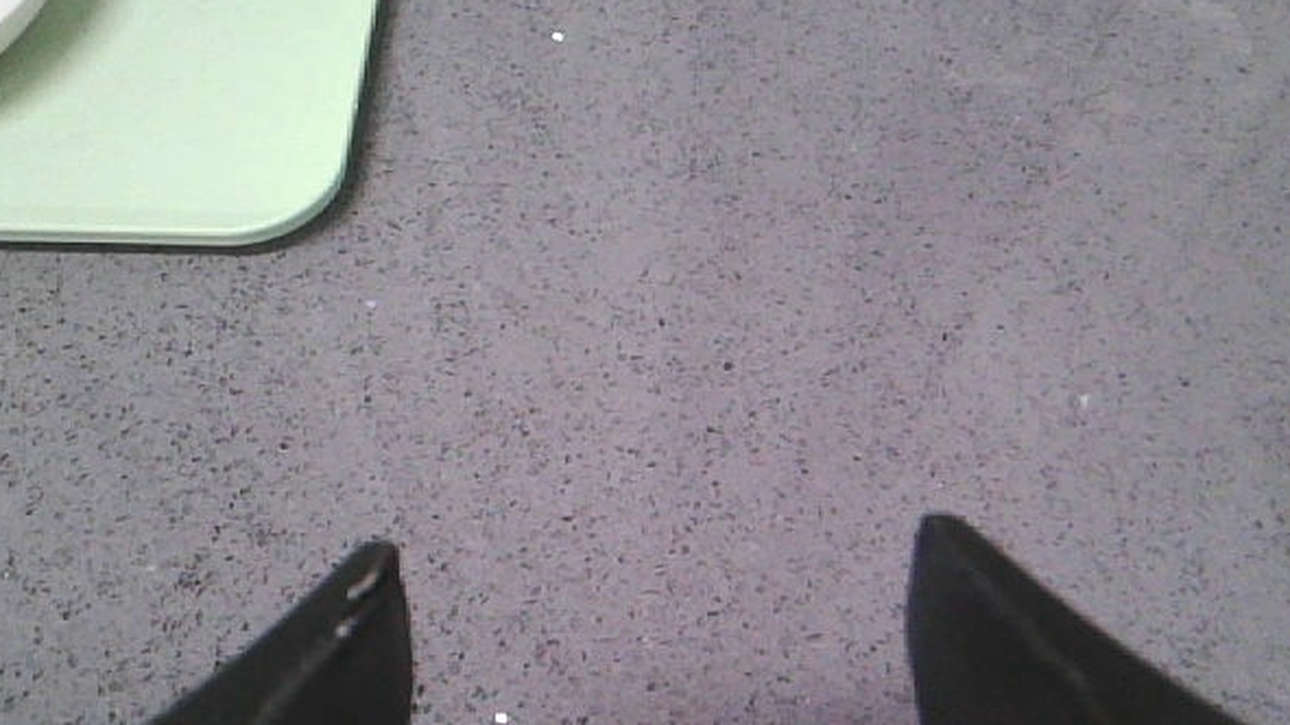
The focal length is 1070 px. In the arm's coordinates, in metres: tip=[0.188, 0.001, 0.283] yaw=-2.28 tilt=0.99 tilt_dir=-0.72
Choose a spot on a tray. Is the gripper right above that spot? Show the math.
Tray: at (171, 105)
Spot straight below the gripper: below the image
Error right in the image ~ -0.174 m
Error up in the image ~ 0.254 m
Image right, in the arm's axes = (cos(yaw), sin(yaw)) = (cos(-2.28), sin(-2.28)) = (-0.651, -0.759)
Image up, in the arm's axes = (-sin(yaw), cos(yaw)) = (0.759, -0.651)
Move = error right * image right + error up * image up = -0.174 * (-0.651, -0.759) + 0.254 * (0.759, -0.651) = (0.306, -0.033) m
New position = tip + move = (0.188, 0.001) + (0.306, -0.033) = (0.494, -0.032) m
Length of the move = sqrt(0.306**2 + (-0.033)**2) = 0.308 m
Lined up (within 0.02 m)? 0.308 >= 0.02, so no
